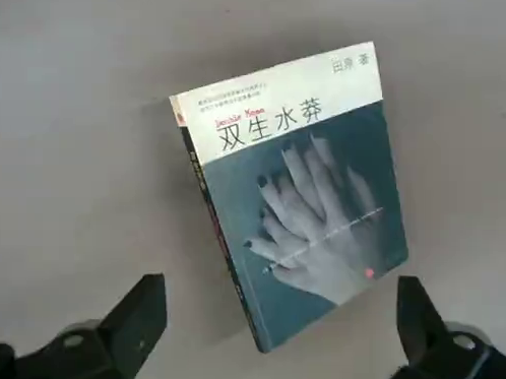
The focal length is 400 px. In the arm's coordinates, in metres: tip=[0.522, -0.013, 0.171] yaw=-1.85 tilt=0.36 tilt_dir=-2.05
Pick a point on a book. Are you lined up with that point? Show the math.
Book: at (294, 190)
Going straight down, the gripper lands at: (230, 190)
Error right in the picture ≈ 0.051 m
Error up in the picture ≈ -0.008 m
Picture right, in the arm's axes = (cos(yaw), sin(yaw)) = (cos(-1.85), sin(-1.85)) = (-0.276, -0.961)
Picture up, in the arm's axes = (-sin(yaw), cos(yaw)) = (0.961, -0.276)
Move = error right × picture right + error up × picture up = 0.051 × (-0.276, -0.961) + (-0.008) × (0.961, -0.276) = (-0.022, -0.047) m
Goal = tip + move = (0.522, -0.013) + (-0.022, -0.047) = (0.500, -0.060) m
Length of the move = √((-0.022)² + (-0.047)²) = 0.052 m
Lined up (within 0.02 m)? 0.052 ≥ 0.02, so no
